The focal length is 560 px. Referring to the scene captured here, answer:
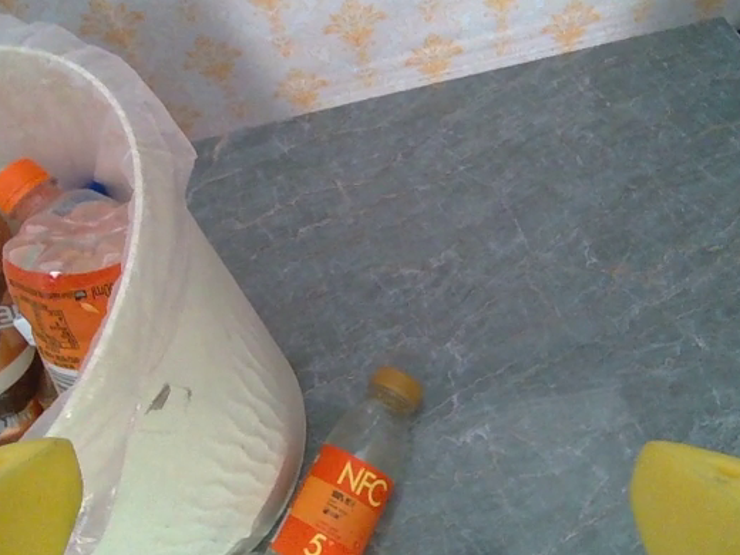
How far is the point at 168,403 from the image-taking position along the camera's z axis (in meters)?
0.216

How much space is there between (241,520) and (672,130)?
50.0cm

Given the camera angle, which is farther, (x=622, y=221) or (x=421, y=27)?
(x=421, y=27)

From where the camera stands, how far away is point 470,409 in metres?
0.442

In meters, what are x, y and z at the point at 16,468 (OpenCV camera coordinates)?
(-0.050, 0.027, 0.077)

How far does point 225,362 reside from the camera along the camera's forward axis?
27.3 cm

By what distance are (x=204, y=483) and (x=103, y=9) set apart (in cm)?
41.8

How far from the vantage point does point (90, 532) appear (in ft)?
0.638

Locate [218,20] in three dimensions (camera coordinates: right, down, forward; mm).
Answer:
(-139, -236, 497)

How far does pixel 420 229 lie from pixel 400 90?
181 millimetres

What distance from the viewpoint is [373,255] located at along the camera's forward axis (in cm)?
51.7

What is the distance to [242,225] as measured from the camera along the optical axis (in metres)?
0.556

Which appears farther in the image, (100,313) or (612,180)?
(612,180)

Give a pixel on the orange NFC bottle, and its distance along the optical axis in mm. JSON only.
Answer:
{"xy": [345, 483], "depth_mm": 374}

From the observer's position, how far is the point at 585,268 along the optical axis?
478mm

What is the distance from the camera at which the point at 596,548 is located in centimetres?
38.7

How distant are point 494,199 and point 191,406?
36.7 cm

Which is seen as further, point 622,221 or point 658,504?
point 622,221
